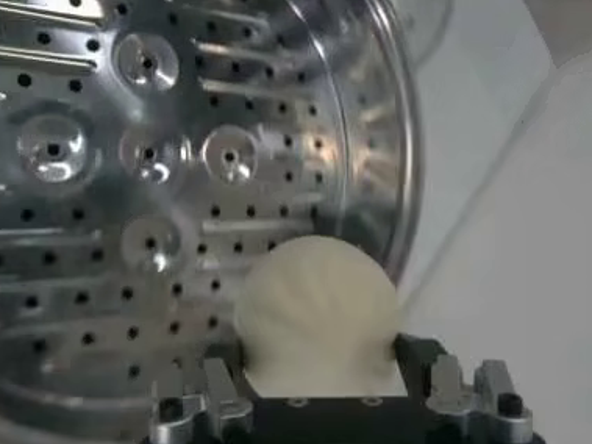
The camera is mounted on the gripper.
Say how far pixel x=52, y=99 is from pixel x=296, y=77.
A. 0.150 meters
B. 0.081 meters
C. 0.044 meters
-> A.
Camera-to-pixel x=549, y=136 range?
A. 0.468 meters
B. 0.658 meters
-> B.
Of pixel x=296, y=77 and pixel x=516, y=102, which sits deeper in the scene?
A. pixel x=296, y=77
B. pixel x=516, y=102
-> B.
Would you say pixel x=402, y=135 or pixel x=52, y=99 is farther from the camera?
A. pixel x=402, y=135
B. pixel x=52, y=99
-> A.
